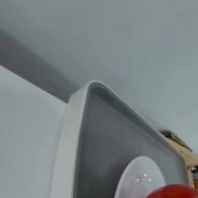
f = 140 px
<question>Relative to the camera, is the surface at (191, 161) farther off than the surface at (78, 108)? Return a boolean.</question>
<answer>true</answer>
<question>Relative to the camera, is the surface at (78, 112) farther off than the surface at (112, 54)? Return a boolean.</question>
<answer>false</answer>
<question>Relative to the camera, is the surface at (49, 78) farther off than the surface at (42, 170)? Return a boolean.</question>
<answer>true</answer>
<question>Give an estimate of the distance between the surface at (78, 112) and the surface at (191, 161). Reply in plain English.</question>
<answer>That's roughly 148.5 centimeters.</answer>
<question>How far from the camera would you say the surface at (43, 56) is? Reply in plain English.</question>
<answer>The camera is 28.1 centimeters from the surface at (43, 56).</answer>
<question>For the log: distance between the surface at (43, 56) and the surface at (112, 54)? Reply in plain English.</question>
<answer>approx 13.4 centimeters</answer>
